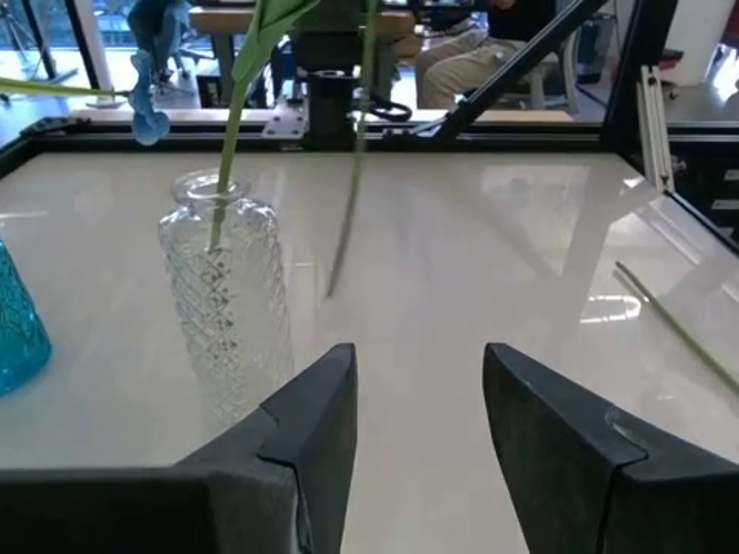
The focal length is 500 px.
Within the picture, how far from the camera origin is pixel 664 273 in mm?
410

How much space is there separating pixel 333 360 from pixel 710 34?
14.817 feet

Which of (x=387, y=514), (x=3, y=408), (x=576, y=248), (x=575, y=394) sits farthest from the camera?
(x=576, y=248)

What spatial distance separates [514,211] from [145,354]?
35.8 cm

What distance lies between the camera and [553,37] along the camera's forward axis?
1.822 ft

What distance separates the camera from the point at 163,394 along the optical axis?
0.296m

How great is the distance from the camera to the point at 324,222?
1.555ft

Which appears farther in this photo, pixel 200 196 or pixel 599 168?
pixel 599 168

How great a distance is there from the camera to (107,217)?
476mm

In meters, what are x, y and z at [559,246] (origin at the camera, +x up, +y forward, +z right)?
(0.027, 0.443, 0.169)

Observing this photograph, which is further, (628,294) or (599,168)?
(599,168)

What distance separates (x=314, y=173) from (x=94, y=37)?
3.511 metres

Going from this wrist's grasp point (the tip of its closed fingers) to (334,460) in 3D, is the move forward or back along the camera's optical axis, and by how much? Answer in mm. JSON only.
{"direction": "back", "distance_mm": 30}

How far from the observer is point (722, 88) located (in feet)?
12.239

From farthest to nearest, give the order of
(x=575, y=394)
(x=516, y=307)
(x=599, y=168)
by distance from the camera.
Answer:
1. (x=599, y=168)
2. (x=516, y=307)
3. (x=575, y=394)

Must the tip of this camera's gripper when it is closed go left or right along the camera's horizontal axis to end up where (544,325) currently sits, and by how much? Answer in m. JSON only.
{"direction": "right", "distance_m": 0.114}

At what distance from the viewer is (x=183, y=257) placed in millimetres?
213

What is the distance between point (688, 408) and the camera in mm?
293

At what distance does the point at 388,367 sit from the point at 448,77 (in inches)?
80.92

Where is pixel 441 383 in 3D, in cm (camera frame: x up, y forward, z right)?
(-6.6, 30.7, 4.4)

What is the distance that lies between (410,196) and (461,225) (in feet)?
0.245

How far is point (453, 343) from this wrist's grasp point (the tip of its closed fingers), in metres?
0.234

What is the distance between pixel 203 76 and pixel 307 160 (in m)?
2.063

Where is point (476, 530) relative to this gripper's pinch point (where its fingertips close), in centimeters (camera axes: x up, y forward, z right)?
(-9.9, 12.3, 3.9)

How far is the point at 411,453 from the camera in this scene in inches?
10.49

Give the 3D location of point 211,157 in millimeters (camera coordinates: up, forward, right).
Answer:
(143, 601, -190)

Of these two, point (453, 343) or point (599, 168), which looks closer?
point (453, 343)
